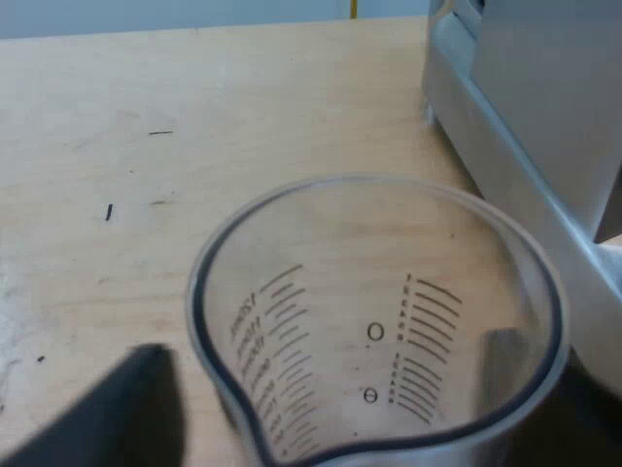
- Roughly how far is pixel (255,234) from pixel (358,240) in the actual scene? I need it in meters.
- Approximately 0.020 m.
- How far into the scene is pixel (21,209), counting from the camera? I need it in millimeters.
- Approximately 281 mm.
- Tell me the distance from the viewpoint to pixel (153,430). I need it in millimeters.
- Approximately 109 mm.
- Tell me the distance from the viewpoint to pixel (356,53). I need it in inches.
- Approximately 16.0 in.
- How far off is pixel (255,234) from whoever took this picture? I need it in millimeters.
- Approximately 103 mm.
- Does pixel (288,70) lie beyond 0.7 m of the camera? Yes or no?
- No.
